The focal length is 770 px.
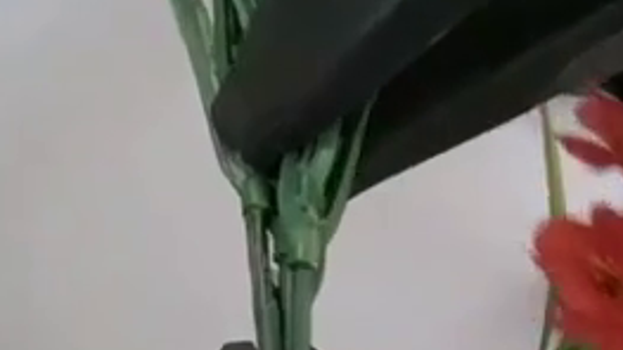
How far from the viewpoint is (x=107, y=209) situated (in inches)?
16.62

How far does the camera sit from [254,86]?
0.317 ft

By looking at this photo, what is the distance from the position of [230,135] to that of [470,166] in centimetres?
51.7

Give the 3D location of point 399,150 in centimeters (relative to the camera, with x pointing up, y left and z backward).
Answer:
(0.3, -1.1, -10.7)

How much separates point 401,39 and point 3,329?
32.0 cm

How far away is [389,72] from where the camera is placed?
0.310 feet

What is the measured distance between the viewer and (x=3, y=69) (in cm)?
44.1

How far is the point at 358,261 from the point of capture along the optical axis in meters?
0.49

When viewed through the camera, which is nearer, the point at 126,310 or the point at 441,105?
the point at 441,105

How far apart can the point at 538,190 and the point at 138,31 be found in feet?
1.08

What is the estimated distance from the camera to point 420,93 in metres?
0.10

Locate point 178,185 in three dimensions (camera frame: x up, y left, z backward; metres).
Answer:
(-0.007, 0.081, -0.457)

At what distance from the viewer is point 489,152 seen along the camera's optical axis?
24.47 inches

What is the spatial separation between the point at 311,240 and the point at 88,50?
41.7 centimetres

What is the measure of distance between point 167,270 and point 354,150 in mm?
332

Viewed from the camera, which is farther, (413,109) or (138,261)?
(138,261)

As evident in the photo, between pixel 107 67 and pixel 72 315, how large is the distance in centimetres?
17.6

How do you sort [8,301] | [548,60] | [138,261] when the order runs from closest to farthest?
[548,60]
[8,301]
[138,261]

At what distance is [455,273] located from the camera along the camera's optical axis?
1.737 feet

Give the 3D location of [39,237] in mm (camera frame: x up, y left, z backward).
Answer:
(-33, 145, -391)

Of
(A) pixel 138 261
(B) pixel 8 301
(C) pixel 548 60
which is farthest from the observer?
(A) pixel 138 261

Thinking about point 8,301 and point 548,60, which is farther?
point 8,301

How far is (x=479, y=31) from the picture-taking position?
0.10m
